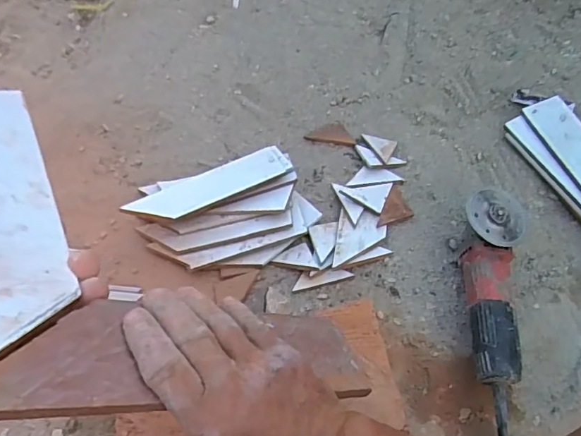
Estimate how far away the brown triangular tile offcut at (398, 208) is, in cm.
79.6
